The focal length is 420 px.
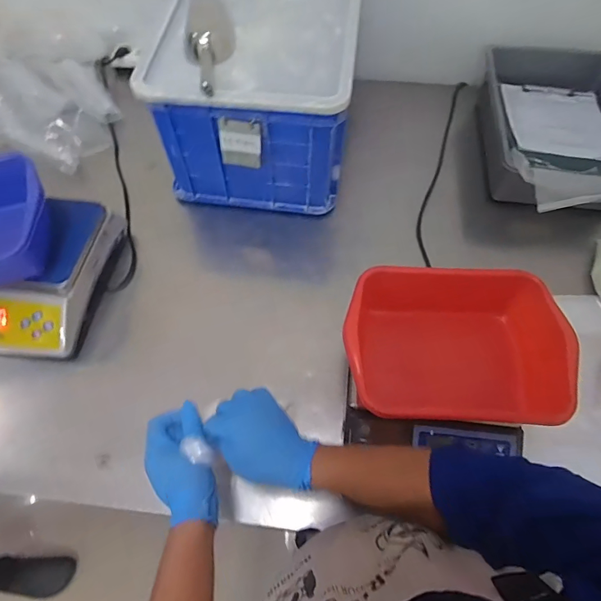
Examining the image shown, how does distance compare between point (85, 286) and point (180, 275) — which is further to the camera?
point (180, 275)

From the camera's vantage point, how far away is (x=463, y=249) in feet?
3.116

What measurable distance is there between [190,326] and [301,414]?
0.918ft

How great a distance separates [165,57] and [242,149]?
0.204m

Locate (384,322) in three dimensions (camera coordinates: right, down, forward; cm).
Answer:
(13.1, 3.5, 64.9)

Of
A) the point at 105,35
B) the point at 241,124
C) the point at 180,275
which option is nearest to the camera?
the point at 241,124

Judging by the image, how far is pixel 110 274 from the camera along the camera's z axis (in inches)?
32.30

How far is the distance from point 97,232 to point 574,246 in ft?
3.020

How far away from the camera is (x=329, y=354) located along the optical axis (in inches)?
28.58

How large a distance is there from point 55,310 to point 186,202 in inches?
13.98

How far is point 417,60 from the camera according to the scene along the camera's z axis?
3.729 feet

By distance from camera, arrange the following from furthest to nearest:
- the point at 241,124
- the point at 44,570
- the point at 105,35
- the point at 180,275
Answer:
1. the point at 44,570
2. the point at 105,35
3. the point at 180,275
4. the point at 241,124

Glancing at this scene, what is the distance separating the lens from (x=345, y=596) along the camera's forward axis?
32.2cm

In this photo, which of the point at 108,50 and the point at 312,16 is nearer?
the point at 312,16

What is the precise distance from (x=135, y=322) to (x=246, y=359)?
226 millimetres

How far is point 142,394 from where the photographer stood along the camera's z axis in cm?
72.8

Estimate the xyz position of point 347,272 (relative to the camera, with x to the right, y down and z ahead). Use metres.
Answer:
(0.090, -0.053, 0.796)

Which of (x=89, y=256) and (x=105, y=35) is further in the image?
(x=105, y=35)

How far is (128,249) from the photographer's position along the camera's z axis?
2.773 feet

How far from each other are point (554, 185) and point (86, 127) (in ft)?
3.327

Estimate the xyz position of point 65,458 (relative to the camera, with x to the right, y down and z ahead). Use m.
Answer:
(-0.376, 0.254, 0.667)

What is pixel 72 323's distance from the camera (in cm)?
70.5

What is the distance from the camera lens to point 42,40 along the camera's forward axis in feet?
3.587
